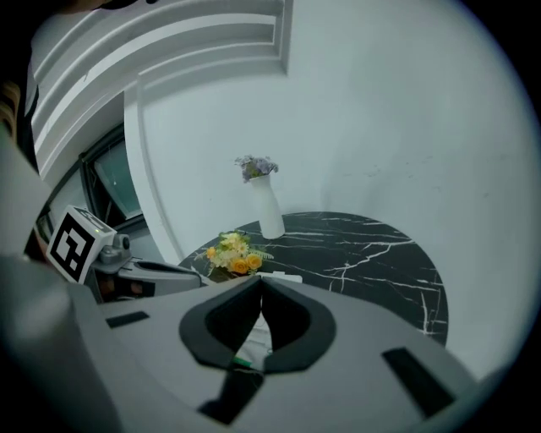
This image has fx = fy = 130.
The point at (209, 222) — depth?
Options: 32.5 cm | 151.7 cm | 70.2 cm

70.2 cm

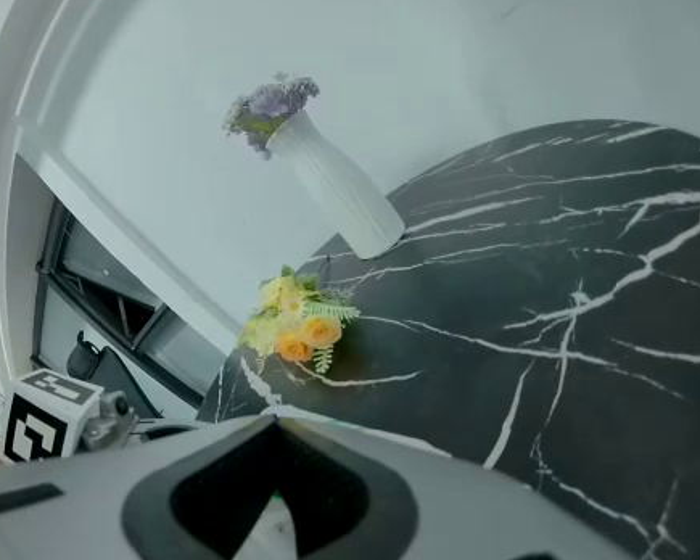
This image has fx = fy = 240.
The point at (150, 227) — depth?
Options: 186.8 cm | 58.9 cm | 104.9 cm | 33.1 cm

58.9 cm

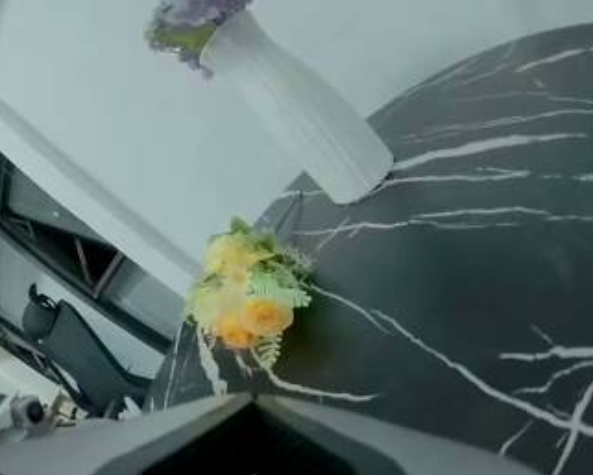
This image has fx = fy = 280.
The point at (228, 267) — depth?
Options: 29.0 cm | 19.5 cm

29.0 cm

